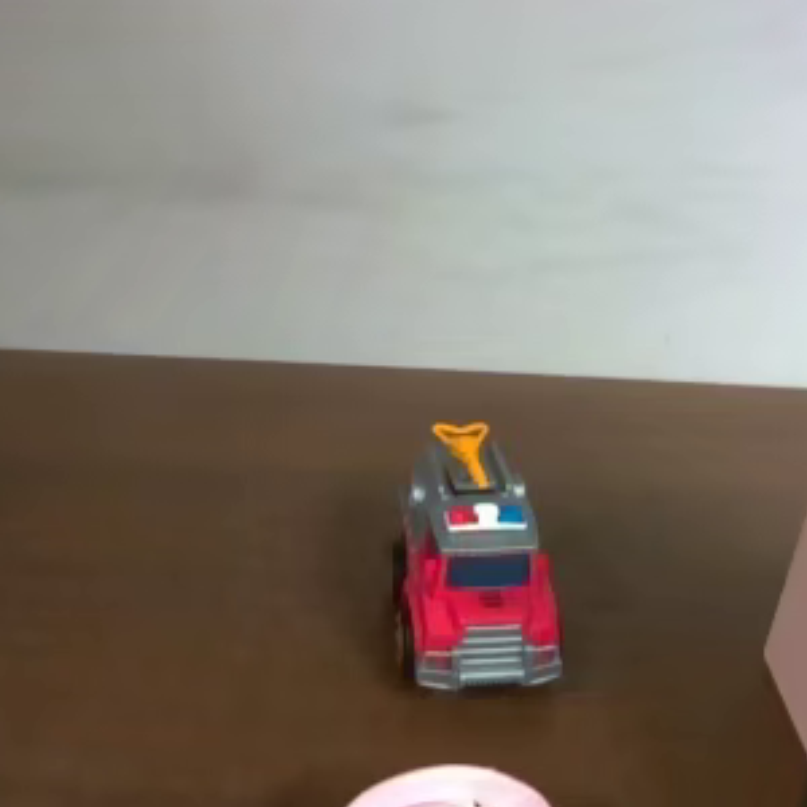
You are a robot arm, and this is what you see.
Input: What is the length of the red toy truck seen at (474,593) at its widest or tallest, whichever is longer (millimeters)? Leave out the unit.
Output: 109
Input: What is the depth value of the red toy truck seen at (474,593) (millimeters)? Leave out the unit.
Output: 336
